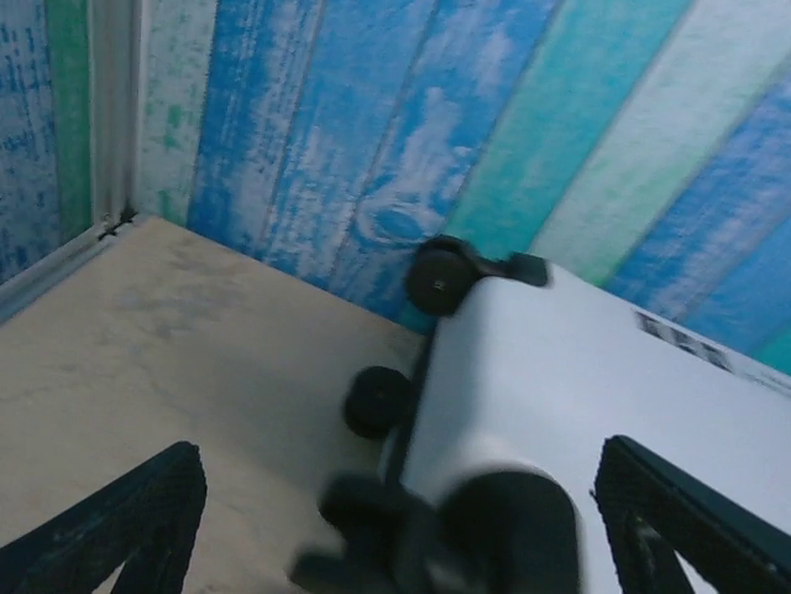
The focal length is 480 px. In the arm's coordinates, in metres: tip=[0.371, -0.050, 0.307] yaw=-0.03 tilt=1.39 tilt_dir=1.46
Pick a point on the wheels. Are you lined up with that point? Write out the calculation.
Wheels: pixel (439, 275)
Going straight down, the gripper lands: below the picture
Error right in the picture ≈ 0.083 m
Error up in the picture ≈ 0.258 m
Picture right, in the arm's axes = (cos(yaw), sin(yaw)) = (cos(-0.03), sin(-0.03)) = (1.000, -0.030)
Picture up, in the arm's axes = (-sin(yaw), cos(yaw)) = (0.030, 1.000)
Move = error right × picture right + error up × picture up = 0.083 × (1.000, -0.030) + 0.258 × (0.030, 1.000) = (0.091, 0.256) m
New position = tip + move = (0.371, -0.050) + (0.091, 0.256) = (0.462, 0.206) m
Distance to move = √(0.091² + 0.256²) = 0.272 m
Lined up (within 0.02 m)? 0.272 ≥ 0.02, so no
